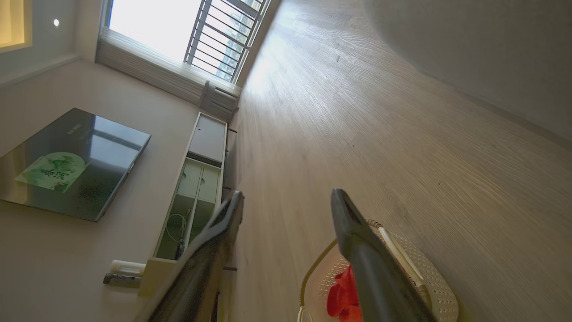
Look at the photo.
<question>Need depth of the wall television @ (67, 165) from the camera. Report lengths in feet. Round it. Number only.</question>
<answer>5</answer>
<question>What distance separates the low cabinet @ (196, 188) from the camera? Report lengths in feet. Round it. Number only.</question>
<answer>6</answer>
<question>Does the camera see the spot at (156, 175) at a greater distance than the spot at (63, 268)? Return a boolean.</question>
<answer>True</answer>
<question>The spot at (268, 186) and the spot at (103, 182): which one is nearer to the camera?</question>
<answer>spot at (268, 186)</answer>
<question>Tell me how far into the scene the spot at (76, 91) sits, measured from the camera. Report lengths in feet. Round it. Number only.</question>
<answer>8</answer>
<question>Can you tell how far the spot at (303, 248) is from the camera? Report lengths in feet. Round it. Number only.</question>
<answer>3</answer>
